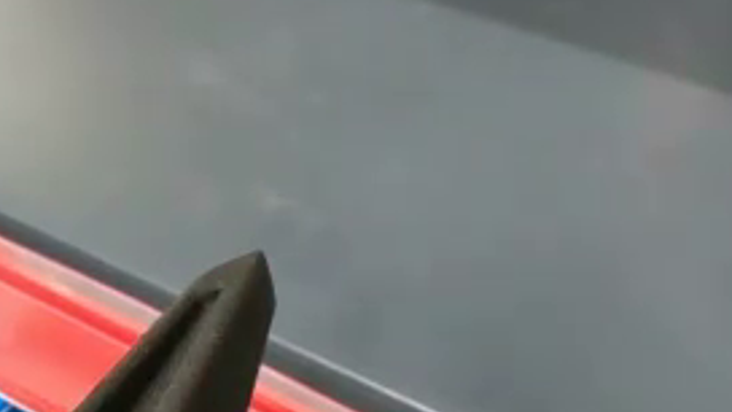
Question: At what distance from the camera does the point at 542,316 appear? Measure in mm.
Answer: 181 mm

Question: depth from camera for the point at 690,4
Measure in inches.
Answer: 10 in

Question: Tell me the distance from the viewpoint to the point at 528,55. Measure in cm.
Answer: 24 cm

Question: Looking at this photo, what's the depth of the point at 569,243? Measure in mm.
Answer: 193 mm

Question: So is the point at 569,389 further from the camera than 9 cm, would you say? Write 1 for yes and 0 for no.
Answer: 1

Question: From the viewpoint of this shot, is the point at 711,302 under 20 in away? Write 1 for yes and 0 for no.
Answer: 1

